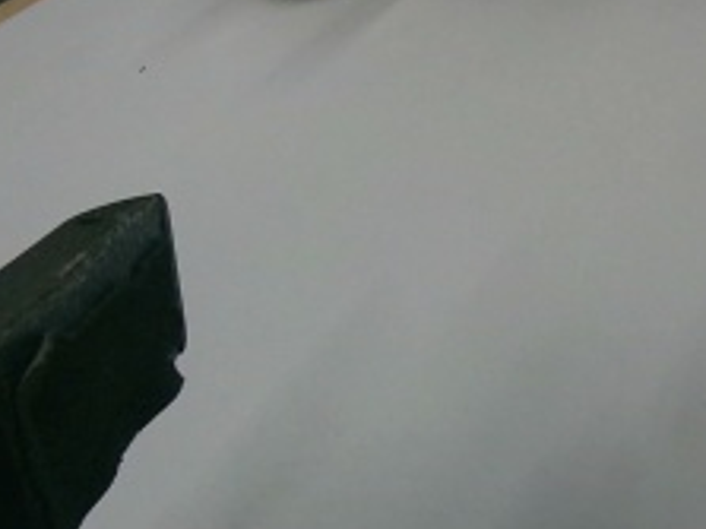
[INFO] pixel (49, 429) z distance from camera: 7.1 centimetres
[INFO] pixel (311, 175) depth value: 22.5 centimetres
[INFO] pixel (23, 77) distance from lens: 34.5 centimetres
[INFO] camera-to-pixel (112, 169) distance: 26.3 centimetres
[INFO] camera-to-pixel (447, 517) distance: 13.5 centimetres
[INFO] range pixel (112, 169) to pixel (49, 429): 20.6 centimetres
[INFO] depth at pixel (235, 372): 17.8 centimetres
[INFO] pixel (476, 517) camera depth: 13.3 centimetres
